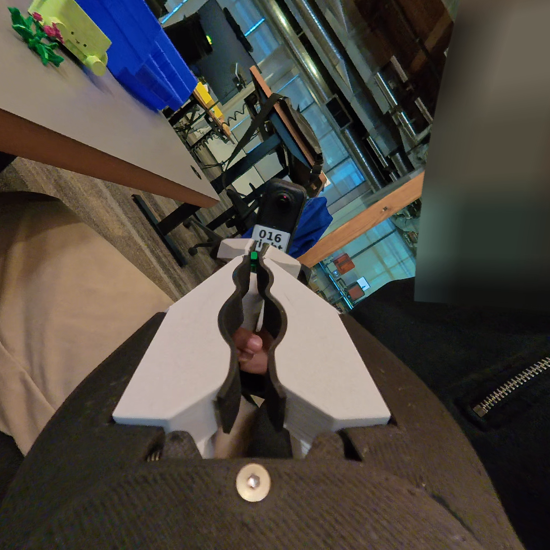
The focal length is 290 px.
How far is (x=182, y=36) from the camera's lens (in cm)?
196.0

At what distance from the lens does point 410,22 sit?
371.6cm

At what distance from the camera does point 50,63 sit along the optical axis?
267 mm

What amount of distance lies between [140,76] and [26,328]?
0.43m

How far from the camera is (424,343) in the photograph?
0.886ft

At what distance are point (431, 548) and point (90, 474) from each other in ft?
0.19

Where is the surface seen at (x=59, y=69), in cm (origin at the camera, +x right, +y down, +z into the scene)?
(-21.1, -19.9, 27.6)

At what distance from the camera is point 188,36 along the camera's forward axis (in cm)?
198.0

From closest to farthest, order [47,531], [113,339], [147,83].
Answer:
[47,531] < [113,339] < [147,83]

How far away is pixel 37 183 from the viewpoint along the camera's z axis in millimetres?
1172

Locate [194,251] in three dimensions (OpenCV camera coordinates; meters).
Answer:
(-0.633, -0.176, 2.228)

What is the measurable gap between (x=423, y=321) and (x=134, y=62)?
53.7cm

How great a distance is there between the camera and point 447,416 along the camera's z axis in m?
0.07

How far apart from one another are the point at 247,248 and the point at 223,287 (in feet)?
0.21

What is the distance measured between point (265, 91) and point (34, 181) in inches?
49.18

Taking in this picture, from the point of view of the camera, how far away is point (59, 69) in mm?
276

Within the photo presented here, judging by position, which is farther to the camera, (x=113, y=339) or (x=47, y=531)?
(x=113, y=339)

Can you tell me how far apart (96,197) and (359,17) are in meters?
4.64

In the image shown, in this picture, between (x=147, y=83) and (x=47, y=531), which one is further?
(x=147, y=83)

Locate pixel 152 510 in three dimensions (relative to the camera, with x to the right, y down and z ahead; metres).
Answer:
(-0.020, 0.038, 0.044)

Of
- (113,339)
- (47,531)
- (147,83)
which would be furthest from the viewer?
(147,83)

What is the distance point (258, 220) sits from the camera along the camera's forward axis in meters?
0.31

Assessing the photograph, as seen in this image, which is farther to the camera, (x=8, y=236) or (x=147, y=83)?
(x=147, y=83)
